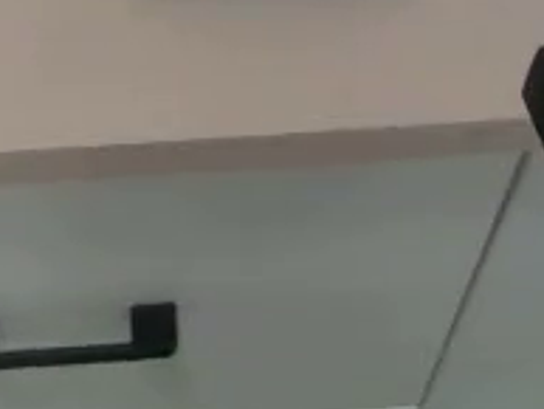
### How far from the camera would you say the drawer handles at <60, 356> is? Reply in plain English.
Its depth is about 409 millimetres.

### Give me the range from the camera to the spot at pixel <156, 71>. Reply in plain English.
The spot at pixel <156, 71> sits about 340 millimetres away.

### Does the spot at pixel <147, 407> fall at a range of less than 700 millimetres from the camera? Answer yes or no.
yes

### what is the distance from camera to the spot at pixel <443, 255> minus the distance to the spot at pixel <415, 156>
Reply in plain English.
79 millimetres farther.

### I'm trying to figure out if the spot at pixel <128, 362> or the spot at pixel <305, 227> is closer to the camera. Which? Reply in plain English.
I'd say the spot at pixel <305, 227>.

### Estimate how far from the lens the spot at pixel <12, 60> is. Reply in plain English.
338 millimetres or so.

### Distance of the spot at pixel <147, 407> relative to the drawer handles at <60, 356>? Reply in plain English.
86 millimetres or so.

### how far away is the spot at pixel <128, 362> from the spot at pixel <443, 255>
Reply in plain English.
Around 154 millimetres.

